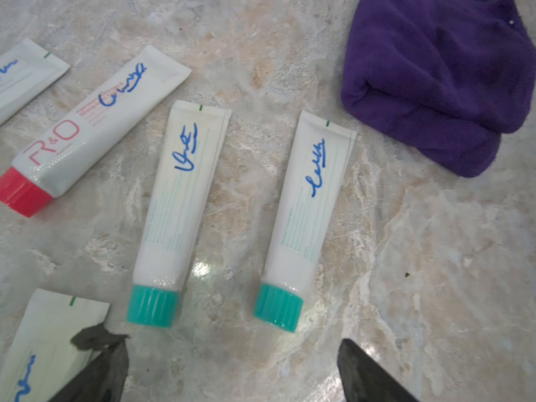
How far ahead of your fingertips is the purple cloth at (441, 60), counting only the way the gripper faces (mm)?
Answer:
Approx. 172 millimetres
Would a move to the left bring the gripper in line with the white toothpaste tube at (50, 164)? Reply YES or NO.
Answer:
YES
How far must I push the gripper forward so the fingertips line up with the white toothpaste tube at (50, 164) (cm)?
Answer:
Approx. 9.1 centimetres
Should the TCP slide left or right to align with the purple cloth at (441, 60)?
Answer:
Right
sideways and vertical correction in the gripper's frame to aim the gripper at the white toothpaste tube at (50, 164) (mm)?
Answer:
Left 123 millimetres / up 43 millimetres
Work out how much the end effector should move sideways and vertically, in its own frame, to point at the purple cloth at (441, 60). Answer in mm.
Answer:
Right 176 millimetres / up 105 millimetres
